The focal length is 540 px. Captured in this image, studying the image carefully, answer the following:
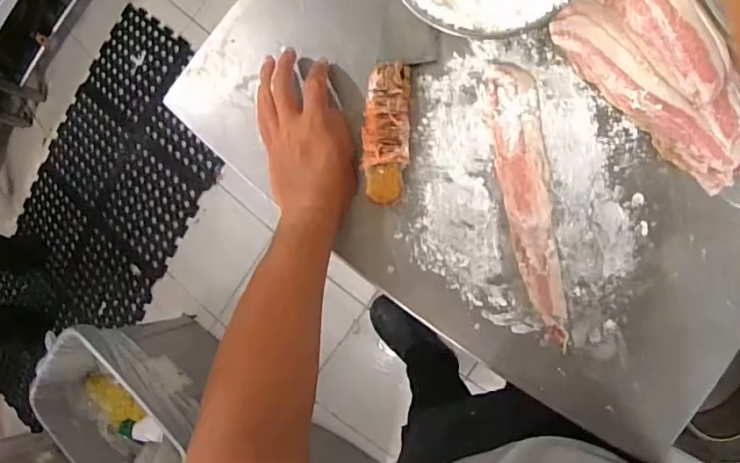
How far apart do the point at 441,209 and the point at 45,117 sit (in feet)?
5.27

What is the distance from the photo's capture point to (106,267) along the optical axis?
1.50 m

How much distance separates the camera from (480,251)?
0.47m

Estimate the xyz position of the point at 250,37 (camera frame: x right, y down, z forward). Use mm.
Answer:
(-125, -188, 511)

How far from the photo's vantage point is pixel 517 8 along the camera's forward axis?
401 mm

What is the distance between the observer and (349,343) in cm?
136.4

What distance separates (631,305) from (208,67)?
1.545ft

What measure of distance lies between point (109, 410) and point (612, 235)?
1.15 m

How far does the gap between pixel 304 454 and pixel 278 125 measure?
274mm

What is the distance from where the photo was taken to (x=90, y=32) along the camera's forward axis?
4.995 ft

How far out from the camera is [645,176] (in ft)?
1.46

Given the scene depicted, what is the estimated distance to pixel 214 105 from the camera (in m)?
0.52

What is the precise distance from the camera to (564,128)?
1.493 feet

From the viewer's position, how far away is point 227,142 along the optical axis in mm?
521

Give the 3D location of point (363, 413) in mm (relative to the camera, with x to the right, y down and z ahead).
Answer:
(-30, 464, 1327)

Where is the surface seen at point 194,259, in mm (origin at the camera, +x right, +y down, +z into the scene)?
(-484, 91, 1434)
